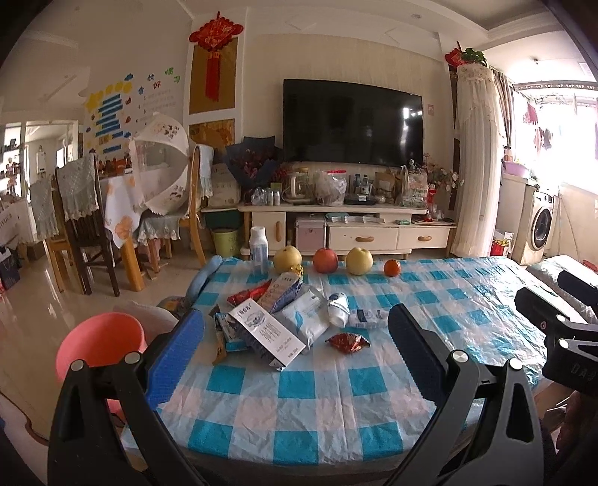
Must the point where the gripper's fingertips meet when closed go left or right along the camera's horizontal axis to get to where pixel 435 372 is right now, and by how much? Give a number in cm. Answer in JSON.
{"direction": "right", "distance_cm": 5.1}

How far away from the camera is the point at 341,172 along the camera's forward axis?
157.6 centimetres

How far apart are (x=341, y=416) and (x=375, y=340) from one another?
18.1 centimetres

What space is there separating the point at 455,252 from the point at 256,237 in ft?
6.136

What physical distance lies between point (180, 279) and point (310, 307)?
1.346 m

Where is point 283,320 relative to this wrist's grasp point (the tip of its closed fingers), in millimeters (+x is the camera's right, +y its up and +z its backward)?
(-21, -104, -269)

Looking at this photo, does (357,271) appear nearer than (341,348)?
No

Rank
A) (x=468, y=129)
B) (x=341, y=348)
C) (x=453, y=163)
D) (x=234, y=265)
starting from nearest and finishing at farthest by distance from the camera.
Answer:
(x=341, y=348) < (x=234, y=265) < (x=468, y=129) < (x=453, y=163)

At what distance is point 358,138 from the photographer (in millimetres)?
1655

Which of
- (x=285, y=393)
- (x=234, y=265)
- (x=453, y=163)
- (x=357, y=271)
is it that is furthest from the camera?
(x=453, y=163)

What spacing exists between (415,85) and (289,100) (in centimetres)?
117.5

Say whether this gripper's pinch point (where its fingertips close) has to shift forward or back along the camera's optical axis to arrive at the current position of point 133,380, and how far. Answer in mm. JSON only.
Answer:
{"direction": "back", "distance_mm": 80}

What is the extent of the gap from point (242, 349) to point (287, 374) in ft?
0.282

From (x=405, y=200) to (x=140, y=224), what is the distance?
1.987 meters

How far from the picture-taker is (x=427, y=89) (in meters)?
1.491

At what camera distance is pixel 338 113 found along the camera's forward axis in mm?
1581

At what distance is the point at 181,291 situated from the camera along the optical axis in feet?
4.368

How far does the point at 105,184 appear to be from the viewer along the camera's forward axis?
97.4cm

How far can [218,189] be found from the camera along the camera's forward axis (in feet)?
5.493

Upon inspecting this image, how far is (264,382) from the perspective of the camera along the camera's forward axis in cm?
30.7

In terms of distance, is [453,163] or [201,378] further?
[453,163]

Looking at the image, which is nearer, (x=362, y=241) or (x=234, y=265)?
(x=234, y=265)

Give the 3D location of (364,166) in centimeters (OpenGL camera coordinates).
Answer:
(56.8, 64.5, -176.0)

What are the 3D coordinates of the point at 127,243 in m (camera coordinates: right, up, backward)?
(-1.072, 0.007, -1.177)

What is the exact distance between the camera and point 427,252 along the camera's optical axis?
5.858ft

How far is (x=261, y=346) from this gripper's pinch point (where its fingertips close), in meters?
0.243

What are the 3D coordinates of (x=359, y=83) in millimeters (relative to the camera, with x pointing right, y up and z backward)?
(536, 1339, -1515)
